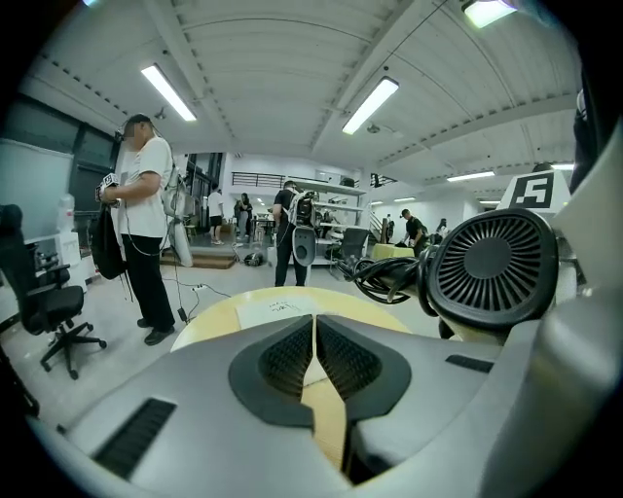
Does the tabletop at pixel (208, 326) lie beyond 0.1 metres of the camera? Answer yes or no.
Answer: yes
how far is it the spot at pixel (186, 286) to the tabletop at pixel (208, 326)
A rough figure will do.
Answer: about 225 centimetres
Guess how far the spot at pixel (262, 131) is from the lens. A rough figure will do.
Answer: about 264 centimetres
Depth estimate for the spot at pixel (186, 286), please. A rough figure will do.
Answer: about 181 centimetres
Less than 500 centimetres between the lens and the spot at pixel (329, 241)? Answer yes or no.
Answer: yes
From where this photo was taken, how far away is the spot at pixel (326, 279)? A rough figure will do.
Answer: about 282 centimetres
